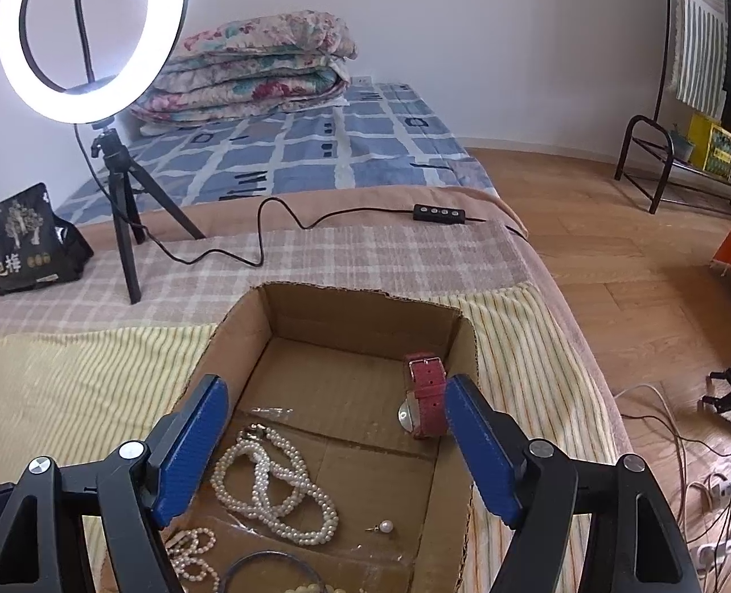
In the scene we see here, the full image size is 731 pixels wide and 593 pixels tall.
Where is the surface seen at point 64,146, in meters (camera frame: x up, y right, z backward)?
(0.398, -0.789, -0.606)

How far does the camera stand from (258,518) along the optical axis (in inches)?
7.31

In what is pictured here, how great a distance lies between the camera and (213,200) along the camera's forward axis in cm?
53.6

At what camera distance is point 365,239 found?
16.09 inches

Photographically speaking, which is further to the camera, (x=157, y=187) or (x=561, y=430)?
(x=157, y=187)

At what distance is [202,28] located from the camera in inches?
40.69

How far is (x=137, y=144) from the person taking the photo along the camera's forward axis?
2.883 feet

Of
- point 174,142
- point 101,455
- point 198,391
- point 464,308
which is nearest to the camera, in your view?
point 198,391

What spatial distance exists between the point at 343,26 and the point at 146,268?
1000 mm

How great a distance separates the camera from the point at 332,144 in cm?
71.3

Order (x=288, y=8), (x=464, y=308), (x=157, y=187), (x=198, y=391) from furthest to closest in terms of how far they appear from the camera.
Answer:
(x=288, y=8)
(x=157, y=187)
(x=464, y=308)
(x=198, y=391)

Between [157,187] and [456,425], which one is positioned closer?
[456,425]

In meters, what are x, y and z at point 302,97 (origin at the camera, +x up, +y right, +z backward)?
(0.594, -0.180, -0.914)

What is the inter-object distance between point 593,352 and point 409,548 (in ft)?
2.284

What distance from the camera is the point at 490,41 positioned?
3.759 ft

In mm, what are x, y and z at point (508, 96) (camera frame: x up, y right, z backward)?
(905, 678, -1324)

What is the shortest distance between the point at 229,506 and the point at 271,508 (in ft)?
0.096

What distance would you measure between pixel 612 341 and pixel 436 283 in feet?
2.067

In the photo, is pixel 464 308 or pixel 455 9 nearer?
pixel 464 308

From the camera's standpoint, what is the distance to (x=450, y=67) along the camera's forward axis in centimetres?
124.7

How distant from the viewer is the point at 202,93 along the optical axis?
84.5 centimetres

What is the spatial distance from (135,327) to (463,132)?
1573 millimetres

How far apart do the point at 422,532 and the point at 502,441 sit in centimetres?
15.2
